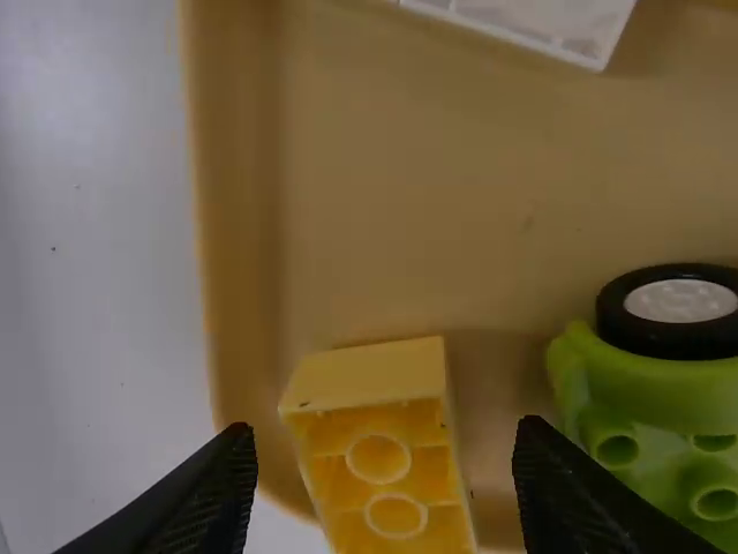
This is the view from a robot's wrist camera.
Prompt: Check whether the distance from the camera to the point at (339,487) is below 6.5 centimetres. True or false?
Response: False.

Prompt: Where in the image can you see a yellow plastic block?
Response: (398,474)

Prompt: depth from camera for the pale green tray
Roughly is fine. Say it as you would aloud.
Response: Not in frame.

